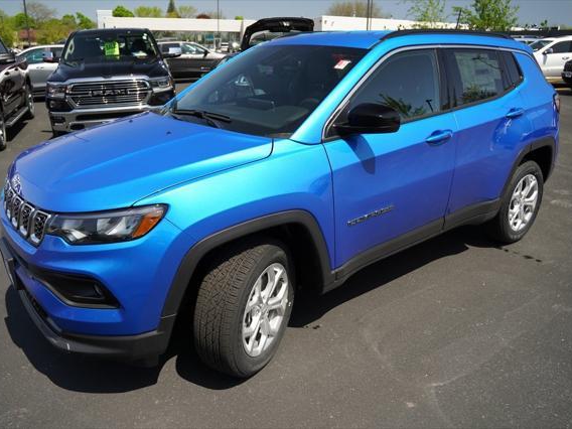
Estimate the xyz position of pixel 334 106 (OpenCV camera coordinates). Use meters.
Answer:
(0.28, -0.63, 2.98)

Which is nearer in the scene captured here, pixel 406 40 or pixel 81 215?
pixel 81 215

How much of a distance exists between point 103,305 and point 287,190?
1046 mm

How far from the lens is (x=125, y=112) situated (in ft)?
25.4

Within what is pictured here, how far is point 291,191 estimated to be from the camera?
2.66 meters

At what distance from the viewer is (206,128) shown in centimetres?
305

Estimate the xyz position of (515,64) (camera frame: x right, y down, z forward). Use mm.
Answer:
(1936, -1264, 4379)

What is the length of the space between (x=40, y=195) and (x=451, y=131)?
2631mm

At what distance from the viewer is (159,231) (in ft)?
7.44

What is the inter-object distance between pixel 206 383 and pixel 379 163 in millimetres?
1601

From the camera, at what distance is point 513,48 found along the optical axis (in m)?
4.43

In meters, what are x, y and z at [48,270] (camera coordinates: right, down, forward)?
(-1.09, 0.26, 2.35)

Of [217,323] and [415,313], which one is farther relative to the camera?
[415,313]

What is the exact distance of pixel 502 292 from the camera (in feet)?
12.7

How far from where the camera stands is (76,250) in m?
2.26

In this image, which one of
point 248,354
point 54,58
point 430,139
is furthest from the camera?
point 54,58

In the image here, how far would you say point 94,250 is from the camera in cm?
224

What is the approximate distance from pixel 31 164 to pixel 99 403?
1368mm

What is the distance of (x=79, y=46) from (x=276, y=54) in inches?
258

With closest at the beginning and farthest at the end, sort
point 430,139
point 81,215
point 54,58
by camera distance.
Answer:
point 81,215 < point 430,139 < point 54,58

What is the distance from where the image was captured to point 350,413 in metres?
2.59

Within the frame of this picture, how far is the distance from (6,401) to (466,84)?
361 centimetres

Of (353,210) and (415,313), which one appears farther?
(415,313)
